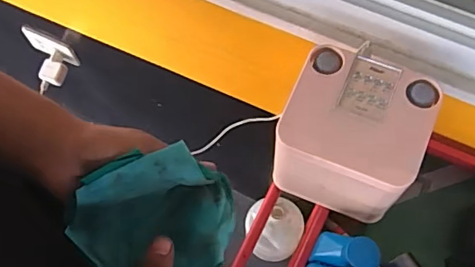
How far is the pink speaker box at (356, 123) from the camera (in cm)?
60.4
